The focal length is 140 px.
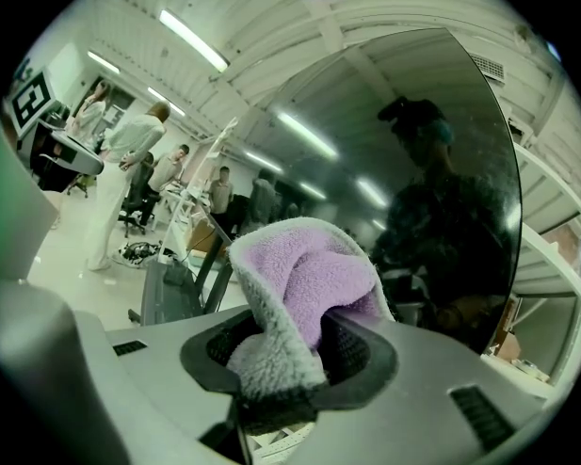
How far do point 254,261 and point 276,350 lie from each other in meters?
0.05

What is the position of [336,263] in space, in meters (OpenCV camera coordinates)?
(0.029, 0.019, 0.086)

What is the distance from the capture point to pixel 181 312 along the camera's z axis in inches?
18.16

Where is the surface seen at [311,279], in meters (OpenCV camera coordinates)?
(0.012, 0.028, 0.083)

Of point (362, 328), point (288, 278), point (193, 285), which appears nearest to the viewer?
point (362, 328)

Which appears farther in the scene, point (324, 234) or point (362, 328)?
point (324, 234)

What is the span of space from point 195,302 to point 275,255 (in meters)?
0.74

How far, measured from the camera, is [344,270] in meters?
0.08

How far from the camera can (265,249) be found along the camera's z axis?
0.09 meters

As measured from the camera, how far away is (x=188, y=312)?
1.603 ft

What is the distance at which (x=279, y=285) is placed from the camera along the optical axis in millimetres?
79

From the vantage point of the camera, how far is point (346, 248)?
0.320ft

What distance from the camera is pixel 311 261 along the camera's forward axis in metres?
0.09

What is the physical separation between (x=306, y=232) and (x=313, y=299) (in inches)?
1.66

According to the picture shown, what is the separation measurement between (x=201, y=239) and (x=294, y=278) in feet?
3.92

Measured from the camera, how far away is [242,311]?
0.264 ft

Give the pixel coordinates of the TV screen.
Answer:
[409, 181]

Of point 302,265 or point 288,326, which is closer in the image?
point 288,326
